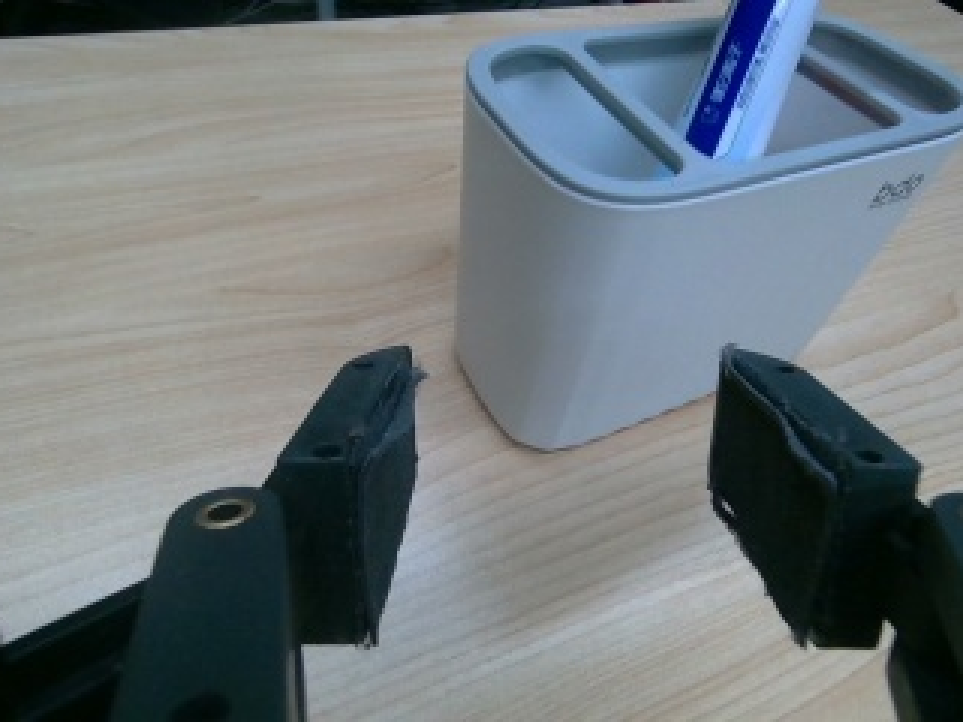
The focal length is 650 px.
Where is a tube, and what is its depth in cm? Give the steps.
Pixel: (744, 70)
Endpoints: (711, 61), (787, 88)
Size in the image = sqrt((787 - 711)^2 + (88 - 61)^2) = 81 px
Actual size: about 2.3 cm
Distance from the camera = focal length * actual size / size in the image = 650 * 2.3 / 81 = 18.5 cm
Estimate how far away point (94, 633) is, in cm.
6.1
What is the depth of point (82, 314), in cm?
24.5
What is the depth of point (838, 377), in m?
0.270
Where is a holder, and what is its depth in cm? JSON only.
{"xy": [678, 257], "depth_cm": 16.5}
